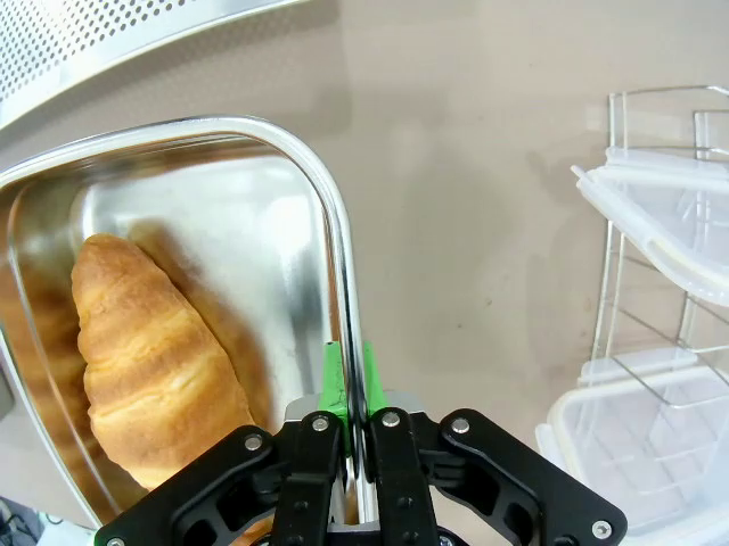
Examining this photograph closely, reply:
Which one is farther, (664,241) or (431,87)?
(431,87)

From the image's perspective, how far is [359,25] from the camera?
229mm

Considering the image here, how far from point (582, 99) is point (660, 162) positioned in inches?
3.09

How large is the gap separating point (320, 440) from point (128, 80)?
0.284 meters

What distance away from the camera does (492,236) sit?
0.266 m

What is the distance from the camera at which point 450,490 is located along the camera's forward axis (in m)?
0.103

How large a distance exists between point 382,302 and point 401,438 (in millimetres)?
186

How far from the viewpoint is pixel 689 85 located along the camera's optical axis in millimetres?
222

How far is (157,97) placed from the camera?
0.245m

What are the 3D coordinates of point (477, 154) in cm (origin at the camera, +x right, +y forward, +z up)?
(7.3, 25.1, 8.2)

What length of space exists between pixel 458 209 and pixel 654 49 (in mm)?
204

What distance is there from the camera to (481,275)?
275mm

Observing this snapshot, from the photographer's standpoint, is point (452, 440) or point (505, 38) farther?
point (505, 38)

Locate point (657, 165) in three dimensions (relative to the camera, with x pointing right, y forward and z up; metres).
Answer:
(0.211, 0.238, 0.084)

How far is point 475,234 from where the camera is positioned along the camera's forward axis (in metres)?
0.267

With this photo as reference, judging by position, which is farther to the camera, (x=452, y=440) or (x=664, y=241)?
(x=664, y=241)

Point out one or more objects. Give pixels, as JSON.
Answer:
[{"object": "roll", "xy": [149, 364]}]

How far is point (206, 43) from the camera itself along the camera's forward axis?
0.768 ft
